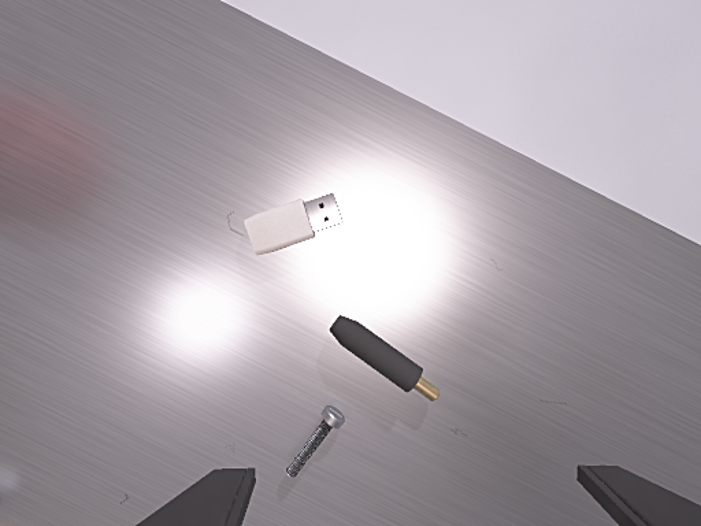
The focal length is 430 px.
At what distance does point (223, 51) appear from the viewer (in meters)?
0.164

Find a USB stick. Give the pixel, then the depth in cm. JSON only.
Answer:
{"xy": [292, 223], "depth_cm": 16.2}

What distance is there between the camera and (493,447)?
17.4 centimetres

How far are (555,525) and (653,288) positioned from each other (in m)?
0.104

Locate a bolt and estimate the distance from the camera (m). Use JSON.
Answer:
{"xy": [316, 439], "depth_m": 0.169}

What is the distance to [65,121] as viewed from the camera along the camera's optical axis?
0.169m

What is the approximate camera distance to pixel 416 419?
17.4 cm

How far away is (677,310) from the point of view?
0.546 ft

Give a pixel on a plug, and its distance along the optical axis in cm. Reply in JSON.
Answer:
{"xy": [382, 356], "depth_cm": 16.1}

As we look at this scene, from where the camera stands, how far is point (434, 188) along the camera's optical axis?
16.6cm

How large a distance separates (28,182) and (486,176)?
0.181 meters

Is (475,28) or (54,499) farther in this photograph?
(54,499)

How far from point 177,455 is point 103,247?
91 millimetres

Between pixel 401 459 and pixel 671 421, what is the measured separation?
10.8 cm

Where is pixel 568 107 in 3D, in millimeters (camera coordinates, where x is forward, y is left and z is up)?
(162, -82, 59)

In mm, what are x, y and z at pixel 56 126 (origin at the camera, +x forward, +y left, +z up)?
(169, 116, 54)

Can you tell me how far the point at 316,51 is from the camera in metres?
0.163

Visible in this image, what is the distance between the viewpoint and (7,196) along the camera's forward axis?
6.78 inches
